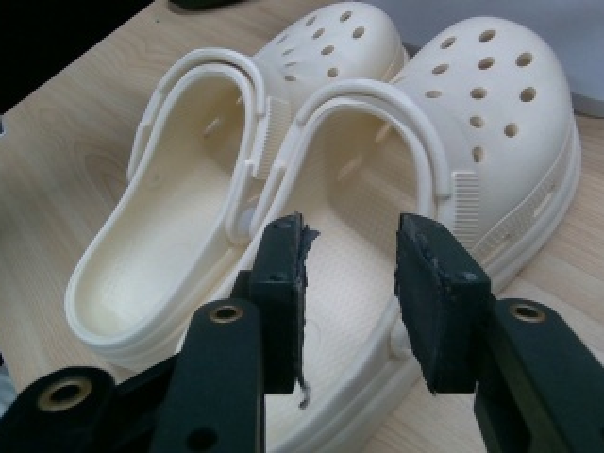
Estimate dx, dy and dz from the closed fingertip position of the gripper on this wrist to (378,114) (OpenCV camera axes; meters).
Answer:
(0.014, -0.047, 0.034)

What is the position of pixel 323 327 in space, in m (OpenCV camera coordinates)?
(0.012, 0.053, 0.215)

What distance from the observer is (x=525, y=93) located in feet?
0.60

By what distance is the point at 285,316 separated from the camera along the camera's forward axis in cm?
7.6

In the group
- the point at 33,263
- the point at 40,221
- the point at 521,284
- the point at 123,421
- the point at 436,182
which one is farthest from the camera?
the point at 40,221

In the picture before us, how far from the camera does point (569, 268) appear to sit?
19.3 centimetres

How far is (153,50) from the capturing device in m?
0.43

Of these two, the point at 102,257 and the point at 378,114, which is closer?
the point at 378,114

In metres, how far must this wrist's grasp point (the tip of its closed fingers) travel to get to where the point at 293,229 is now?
0.02

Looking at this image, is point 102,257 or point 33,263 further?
point 33,263

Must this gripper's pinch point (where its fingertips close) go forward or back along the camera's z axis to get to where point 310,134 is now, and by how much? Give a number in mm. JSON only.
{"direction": "forward", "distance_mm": 56}

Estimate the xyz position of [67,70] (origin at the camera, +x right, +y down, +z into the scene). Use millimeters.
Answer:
(-264, -176, 470)

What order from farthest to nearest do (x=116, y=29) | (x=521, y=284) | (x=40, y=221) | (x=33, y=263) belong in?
(x=116, y=29), (x=40, y=221), (x=33, y=263), (x=521, y=284)

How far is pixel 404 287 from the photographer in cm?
9.6

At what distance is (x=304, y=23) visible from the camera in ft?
0.86

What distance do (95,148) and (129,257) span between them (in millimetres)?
189

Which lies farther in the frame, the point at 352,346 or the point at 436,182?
the point at 352,346

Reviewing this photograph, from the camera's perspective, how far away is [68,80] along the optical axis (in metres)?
0.46

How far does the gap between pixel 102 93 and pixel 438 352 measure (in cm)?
43.8

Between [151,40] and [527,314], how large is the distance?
1.571 ft

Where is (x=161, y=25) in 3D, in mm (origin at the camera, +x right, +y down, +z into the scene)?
(-156, -224, 460)

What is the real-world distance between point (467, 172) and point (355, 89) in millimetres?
49

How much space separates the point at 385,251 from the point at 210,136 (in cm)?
12.3

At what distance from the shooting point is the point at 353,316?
21.4cm

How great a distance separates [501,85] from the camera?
0.18m

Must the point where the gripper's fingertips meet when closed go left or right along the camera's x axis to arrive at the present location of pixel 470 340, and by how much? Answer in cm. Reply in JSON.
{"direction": "right", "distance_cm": 1.8}

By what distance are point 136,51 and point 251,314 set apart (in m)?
0.46
